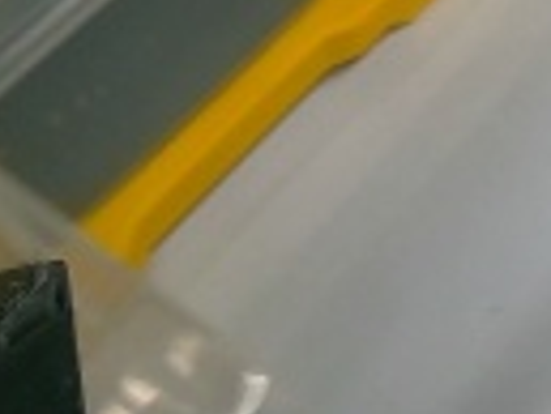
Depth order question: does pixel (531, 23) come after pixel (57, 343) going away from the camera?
Yes
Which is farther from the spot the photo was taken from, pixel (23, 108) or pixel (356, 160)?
Pixel (356, 160)
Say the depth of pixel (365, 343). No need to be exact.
10 inches
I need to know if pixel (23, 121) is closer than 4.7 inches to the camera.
No
